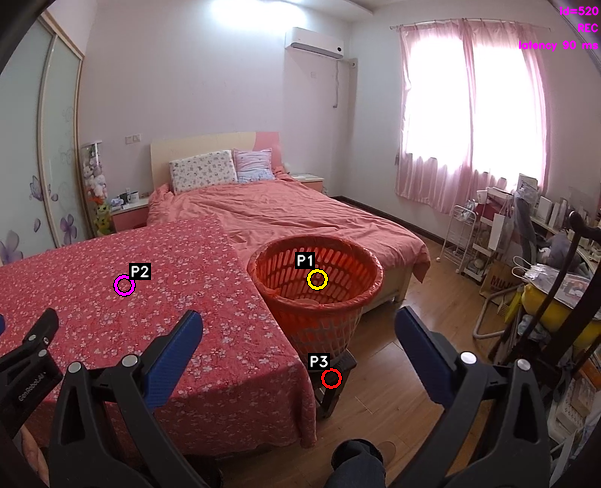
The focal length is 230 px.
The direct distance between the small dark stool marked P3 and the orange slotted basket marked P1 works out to 0.27 meters.
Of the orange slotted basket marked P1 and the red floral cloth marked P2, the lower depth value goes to the red floral cloth.
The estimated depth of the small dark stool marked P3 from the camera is 0.50 meters.
